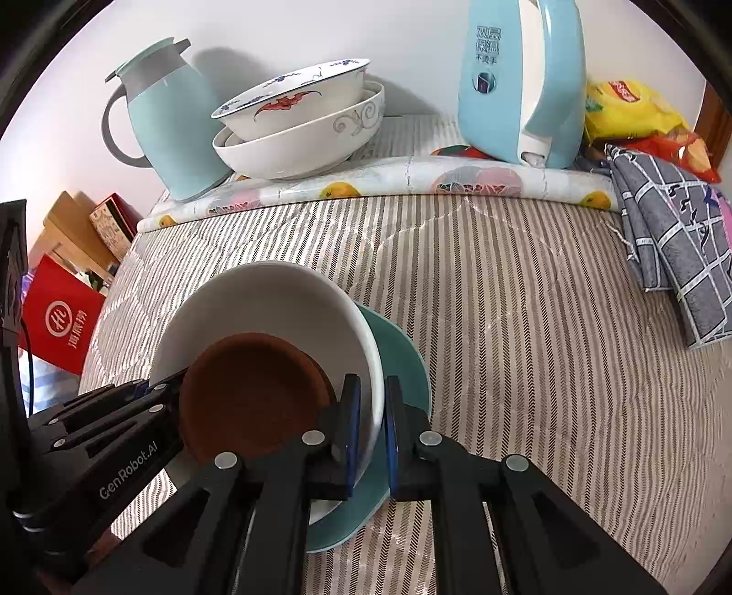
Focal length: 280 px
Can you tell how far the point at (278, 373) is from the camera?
Around 0.116 m.
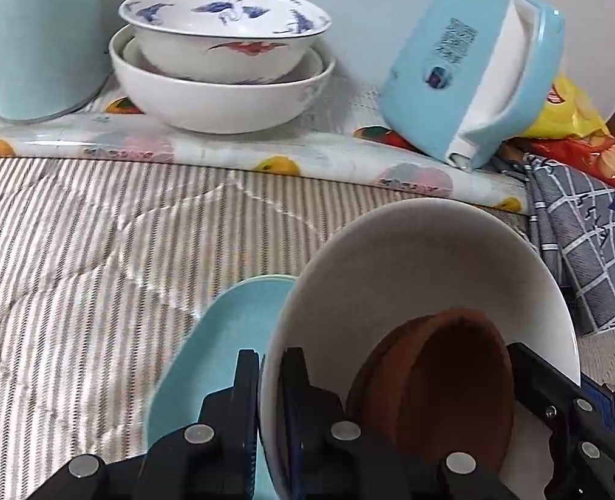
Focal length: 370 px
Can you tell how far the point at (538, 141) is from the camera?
Around 0.402 m.
